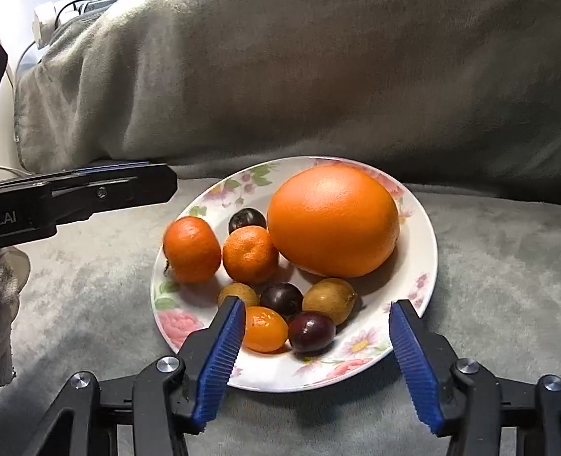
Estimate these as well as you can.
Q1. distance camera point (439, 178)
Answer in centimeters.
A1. 23.0

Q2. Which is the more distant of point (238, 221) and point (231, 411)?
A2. point (238, 221)

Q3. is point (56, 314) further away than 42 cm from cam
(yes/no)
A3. No

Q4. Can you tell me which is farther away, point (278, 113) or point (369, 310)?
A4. point (278, 113)

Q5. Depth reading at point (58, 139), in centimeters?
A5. 36.1

